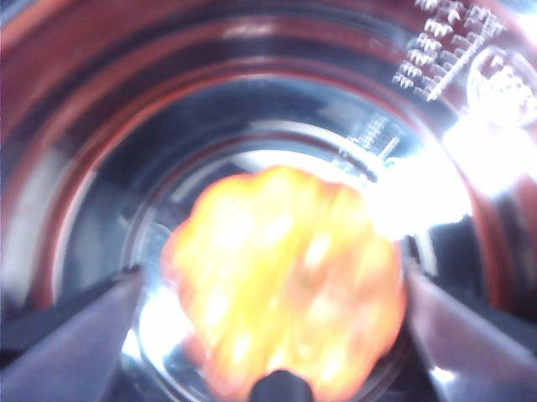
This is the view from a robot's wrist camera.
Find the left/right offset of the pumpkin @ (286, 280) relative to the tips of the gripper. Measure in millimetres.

Right by 3 mm.

